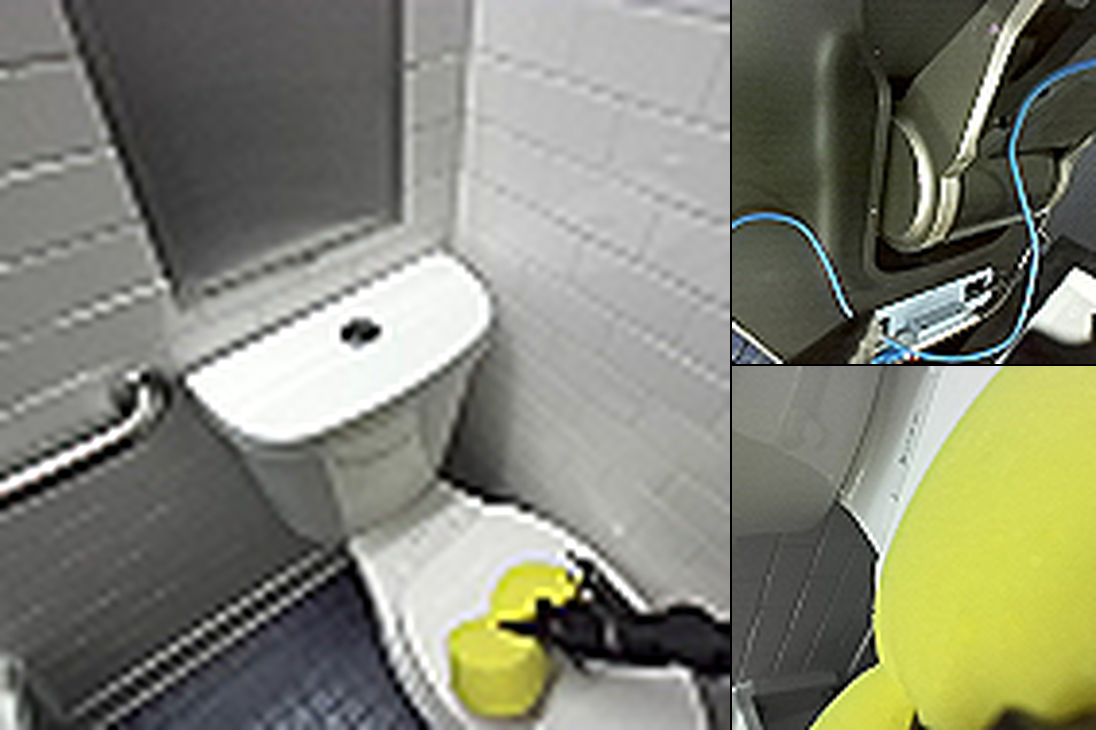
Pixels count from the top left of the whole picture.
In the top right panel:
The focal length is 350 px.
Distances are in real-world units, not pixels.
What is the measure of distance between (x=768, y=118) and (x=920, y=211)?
0.131 metres

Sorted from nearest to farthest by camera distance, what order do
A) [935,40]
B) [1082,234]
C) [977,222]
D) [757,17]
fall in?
[757,17]
[977,222]
[935,40]
[1082,234]

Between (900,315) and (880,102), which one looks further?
(900,315)

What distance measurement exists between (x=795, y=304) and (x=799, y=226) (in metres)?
0.076

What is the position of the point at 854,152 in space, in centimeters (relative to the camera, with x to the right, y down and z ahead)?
(-4.8, -2.3, 28.0)

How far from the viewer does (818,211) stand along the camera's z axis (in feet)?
0.972

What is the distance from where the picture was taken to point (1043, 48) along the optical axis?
227 millimetres

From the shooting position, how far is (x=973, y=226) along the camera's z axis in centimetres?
29.9

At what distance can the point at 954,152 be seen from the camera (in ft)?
0.774

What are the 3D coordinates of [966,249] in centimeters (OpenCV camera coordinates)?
(6.0, 7.8, 39.9)

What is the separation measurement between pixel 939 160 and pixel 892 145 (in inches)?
1.92

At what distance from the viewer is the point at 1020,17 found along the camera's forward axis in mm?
199

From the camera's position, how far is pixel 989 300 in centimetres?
48.7

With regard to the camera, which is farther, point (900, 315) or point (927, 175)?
point (900, 315)

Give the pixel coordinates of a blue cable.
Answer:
[1020, 195]

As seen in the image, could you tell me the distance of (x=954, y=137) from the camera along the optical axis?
0.234m

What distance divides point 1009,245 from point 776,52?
381 millimetres

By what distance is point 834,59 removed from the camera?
0.270 metres
